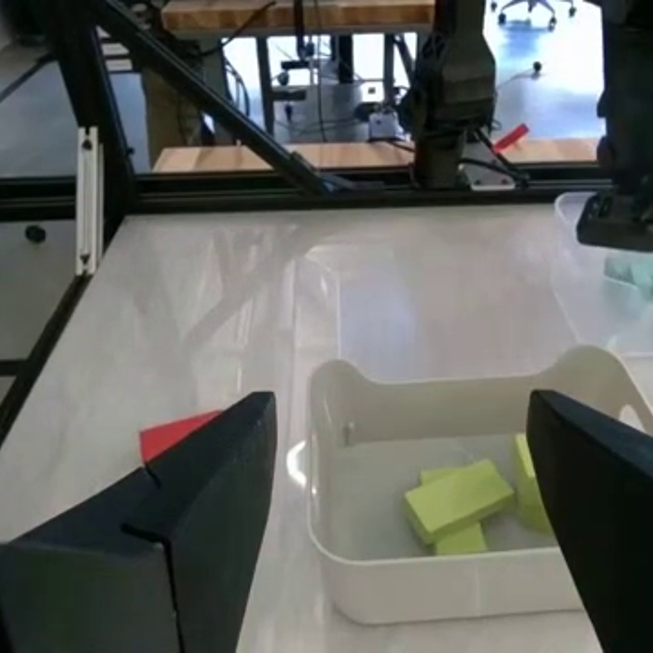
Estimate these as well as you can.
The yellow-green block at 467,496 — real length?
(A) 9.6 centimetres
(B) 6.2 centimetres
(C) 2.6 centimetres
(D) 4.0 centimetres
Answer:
(B)
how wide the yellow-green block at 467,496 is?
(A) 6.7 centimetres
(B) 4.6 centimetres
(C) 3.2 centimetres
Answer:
(C)
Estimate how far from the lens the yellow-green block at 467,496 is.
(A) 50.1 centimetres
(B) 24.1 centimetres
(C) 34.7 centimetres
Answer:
(C)
